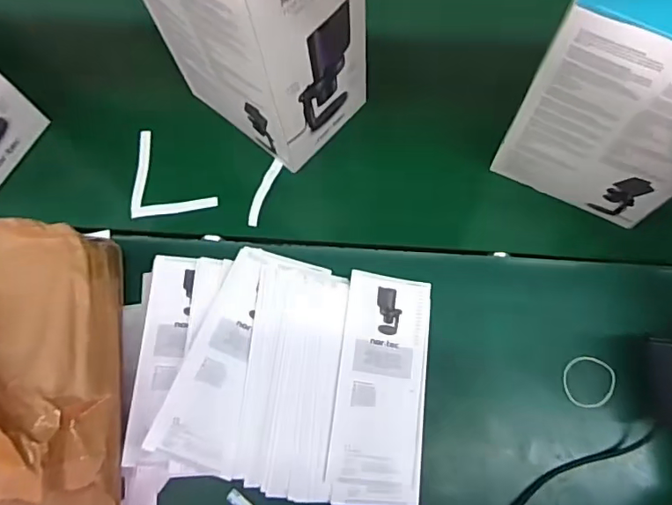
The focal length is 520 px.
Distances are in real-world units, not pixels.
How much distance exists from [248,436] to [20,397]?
0.170 metres

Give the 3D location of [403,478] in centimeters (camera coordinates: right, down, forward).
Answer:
(5.8, 19.1, 43.2)

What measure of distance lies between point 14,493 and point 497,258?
1.414ft

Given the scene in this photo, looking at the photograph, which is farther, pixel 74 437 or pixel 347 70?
pixel 347 70

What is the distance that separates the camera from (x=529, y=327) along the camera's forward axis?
474 mm

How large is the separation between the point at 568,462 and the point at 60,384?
0.414 metres

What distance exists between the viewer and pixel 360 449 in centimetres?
43.3

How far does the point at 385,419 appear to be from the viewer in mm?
443

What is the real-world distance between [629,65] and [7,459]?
0.494m

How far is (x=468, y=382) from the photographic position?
461mm

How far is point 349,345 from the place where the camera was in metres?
0.454

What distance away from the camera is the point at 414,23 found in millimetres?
707

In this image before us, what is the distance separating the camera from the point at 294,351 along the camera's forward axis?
45.5cm

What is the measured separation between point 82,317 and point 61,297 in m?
0.021

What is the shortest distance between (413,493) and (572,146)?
0.320m

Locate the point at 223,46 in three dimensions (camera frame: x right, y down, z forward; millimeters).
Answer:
(-84, -156, 413)

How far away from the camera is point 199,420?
0.433 meters

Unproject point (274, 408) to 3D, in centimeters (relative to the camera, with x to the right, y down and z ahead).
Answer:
(-5.1, 13.2, 44.1)

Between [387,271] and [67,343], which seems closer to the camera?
[67,343]

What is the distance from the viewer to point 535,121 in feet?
1.386

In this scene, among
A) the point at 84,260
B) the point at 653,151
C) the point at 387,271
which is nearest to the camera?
the point at 653,151

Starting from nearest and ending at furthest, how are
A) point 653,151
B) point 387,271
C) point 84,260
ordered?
point 653,151
point 84,260
point 387,271

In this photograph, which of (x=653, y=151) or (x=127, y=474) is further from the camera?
(x=127, y=474)
